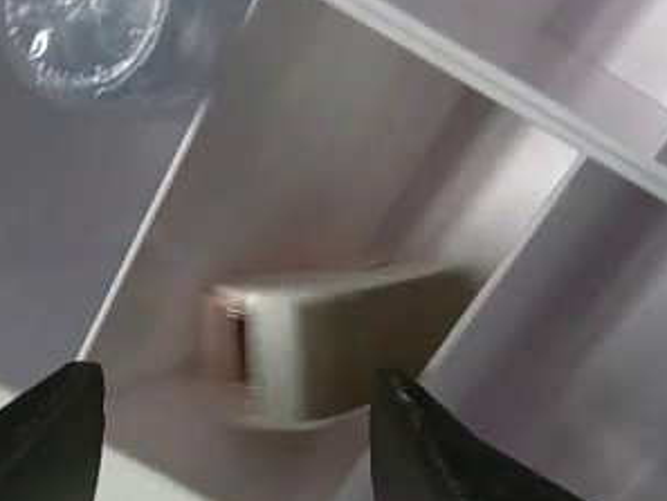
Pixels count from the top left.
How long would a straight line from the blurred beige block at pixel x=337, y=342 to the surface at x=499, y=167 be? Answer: 8.7 centimetres
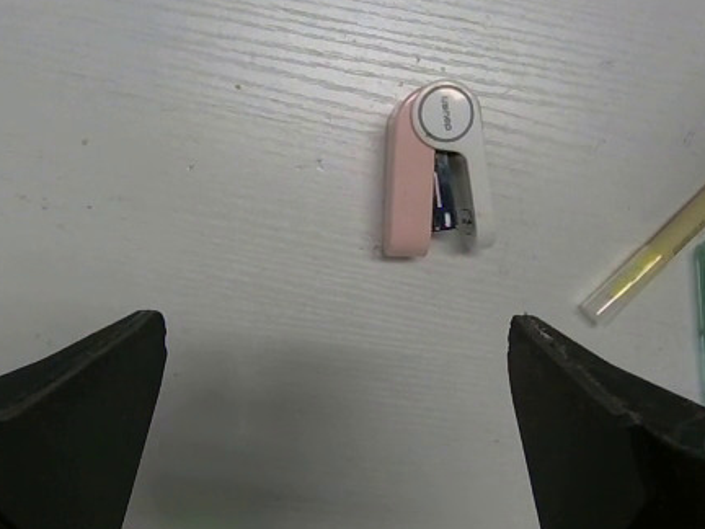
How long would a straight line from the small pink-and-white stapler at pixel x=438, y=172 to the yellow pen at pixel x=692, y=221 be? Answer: 11.5 centimetres
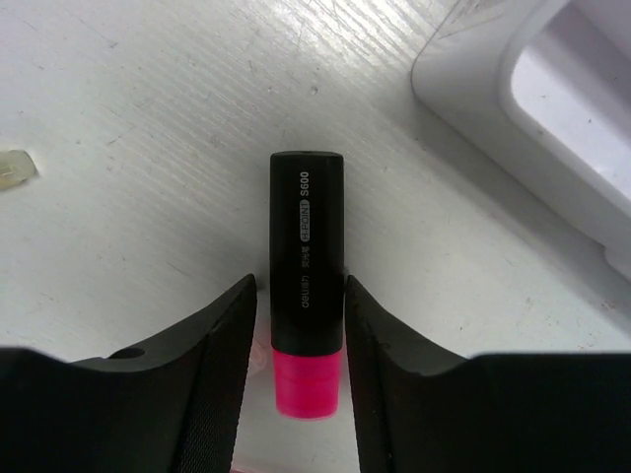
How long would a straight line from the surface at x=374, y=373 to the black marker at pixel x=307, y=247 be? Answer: 6.4 centimetres
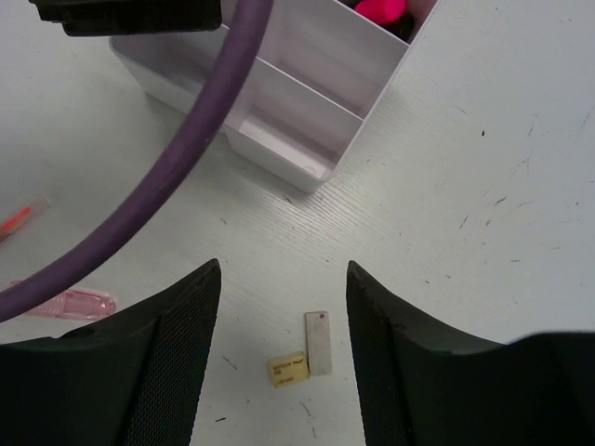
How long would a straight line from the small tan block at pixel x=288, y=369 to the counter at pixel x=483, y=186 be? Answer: 25.4 centimetres
